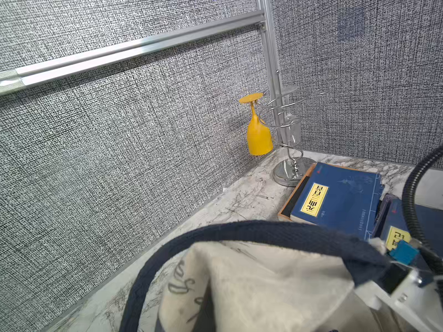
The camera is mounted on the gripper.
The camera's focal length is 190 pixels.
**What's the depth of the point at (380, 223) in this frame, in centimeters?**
37.0 centimeters.

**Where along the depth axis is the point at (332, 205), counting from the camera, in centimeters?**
37.2 centimeters.

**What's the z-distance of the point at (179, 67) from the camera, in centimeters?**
55.8 centimeters.

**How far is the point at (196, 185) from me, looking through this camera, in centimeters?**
66.5 centimeters.

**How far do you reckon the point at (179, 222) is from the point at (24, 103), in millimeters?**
477 millimeters.

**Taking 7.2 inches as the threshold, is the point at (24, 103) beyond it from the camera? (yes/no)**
Yes.

